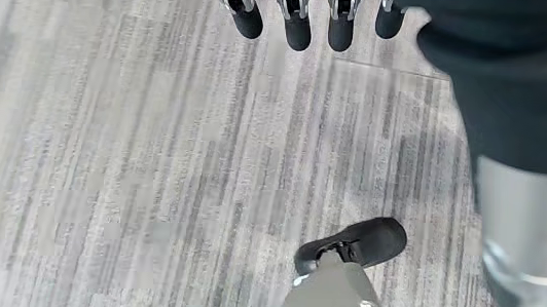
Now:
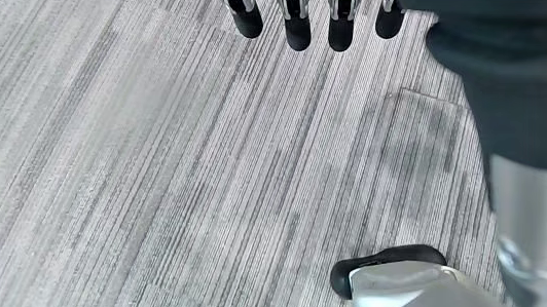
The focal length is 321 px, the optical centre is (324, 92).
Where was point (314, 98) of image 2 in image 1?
[243, 80]
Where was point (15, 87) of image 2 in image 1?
out of view
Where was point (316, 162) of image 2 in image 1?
[252, 147]
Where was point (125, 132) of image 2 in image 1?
[42, 144]
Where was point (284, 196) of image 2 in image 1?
[223, 185]
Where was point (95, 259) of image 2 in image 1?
[32, 277]
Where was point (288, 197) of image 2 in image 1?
[227, 186]
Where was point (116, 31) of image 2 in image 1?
[14, 34]
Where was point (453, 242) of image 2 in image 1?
[396, 204]
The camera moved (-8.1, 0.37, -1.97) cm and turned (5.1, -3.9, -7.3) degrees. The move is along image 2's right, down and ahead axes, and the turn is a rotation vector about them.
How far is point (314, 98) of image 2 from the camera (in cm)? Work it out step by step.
Same point in image 1: (243, 80)
Lens distortion: small
Corrected for the turn = (243, 80) rotated by (-5.1, 3.9, 7.3) degrees = (266, 100)
Disparity in x = 266 − 314 = -48 px
Pixels from centre = 266 − 324 = -58 px
Depth = (focal length × move right − pixels from centre × move ahead) ÷ disparity = (321 × (-8.1) − (-58) × (-1.97)) ÷ (-48) = (-2600.1 − 114.26) ÷ (-48) = -2714.36 ÷ (-48) = 56.5 cm
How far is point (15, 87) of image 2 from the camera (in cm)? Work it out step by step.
Same point in image 1: out of view, so can't triangulate
Depth ≈ 57.4 cm
